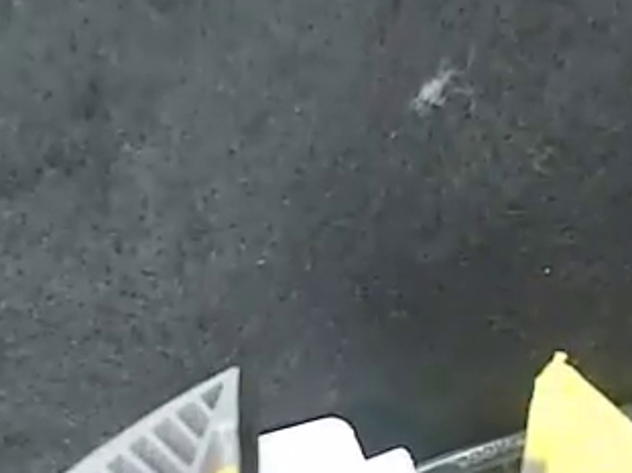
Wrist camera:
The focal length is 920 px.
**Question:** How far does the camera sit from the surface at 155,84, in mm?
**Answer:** 144 millimeters

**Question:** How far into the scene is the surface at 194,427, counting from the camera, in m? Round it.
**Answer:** 0.12 meters

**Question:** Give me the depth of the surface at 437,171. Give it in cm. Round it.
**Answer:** 15 centimeters

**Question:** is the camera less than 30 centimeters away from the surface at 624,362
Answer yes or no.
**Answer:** yes

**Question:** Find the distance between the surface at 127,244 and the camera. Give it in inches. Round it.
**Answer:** 6 inches

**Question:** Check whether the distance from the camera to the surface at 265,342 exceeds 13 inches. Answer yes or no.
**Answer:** no

